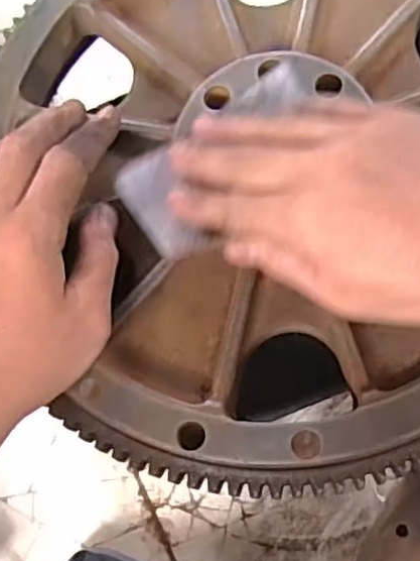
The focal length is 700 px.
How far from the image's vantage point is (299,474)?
28.9cm

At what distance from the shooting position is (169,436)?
299 mm

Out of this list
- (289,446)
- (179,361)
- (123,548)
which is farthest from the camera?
(123,548)

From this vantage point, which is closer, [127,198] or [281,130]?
[281,130]

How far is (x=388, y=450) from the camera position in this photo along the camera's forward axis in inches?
11.17

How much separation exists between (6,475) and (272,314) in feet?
1.567

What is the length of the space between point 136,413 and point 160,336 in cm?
4.1

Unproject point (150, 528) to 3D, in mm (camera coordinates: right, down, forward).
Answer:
(-57, 235, 647)

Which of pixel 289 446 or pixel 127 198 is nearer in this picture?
pixel 289 446

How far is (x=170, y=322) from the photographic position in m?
0.329

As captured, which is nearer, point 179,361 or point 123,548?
point 179,361

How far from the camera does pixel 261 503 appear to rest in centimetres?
62.7

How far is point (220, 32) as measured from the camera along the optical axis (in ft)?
1.226

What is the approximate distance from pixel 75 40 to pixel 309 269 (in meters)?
0.198

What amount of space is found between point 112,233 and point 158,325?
0.047 metres

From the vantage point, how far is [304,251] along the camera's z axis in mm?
276

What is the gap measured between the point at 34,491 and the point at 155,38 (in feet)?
1.561

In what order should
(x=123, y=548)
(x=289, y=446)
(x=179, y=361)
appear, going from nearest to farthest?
(x=289, y=446)
(x=179, y=361)
(x=123, y=548)

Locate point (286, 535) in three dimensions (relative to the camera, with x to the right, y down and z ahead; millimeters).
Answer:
(70, 234, 616)

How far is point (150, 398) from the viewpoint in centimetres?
30.4

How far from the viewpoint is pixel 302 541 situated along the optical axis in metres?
0.612

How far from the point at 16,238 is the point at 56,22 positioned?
0.144 meters

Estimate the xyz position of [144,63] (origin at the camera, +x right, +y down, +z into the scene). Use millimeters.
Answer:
(-32, -108, 374)
